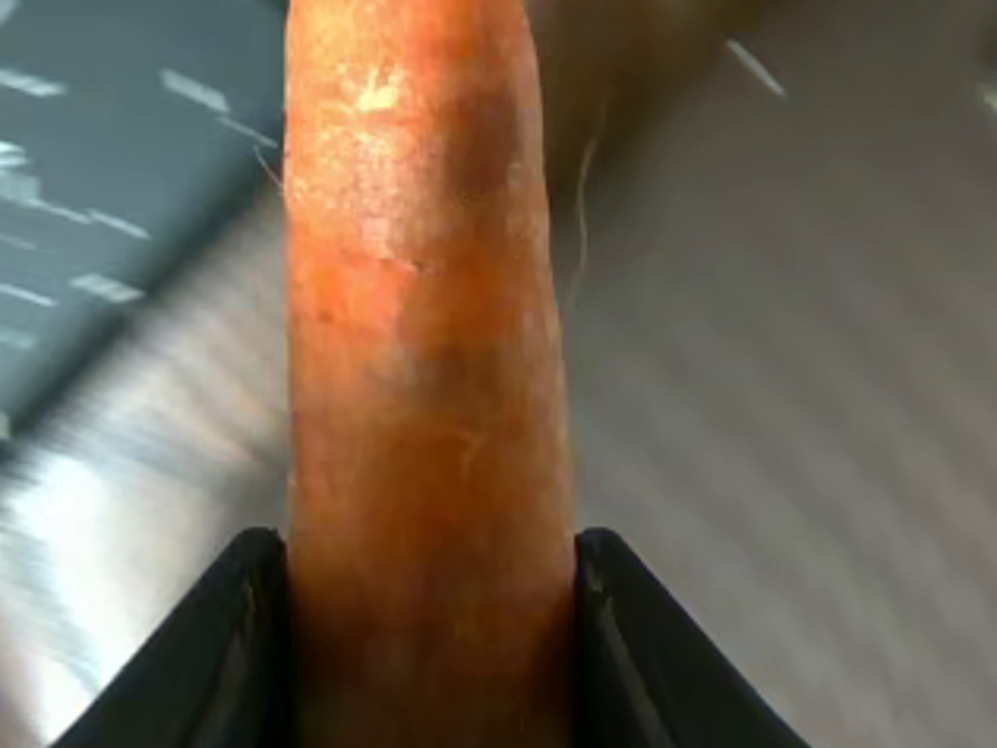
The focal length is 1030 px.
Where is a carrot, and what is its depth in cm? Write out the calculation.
Position in the image: (427, 367)
Edges: (289, 243), (548, 238)
Span in pixels = √((548 − 289)² + (243 − 238)²) = 259 px
Real span ≈ 2.1 cm
Depth = focal length × real span ÷ span in pixels = 1030 × 2.1 ÷ 259 = 8.4 cm
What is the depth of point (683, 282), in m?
0.238
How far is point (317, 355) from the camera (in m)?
0.081
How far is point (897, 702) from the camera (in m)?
0.255
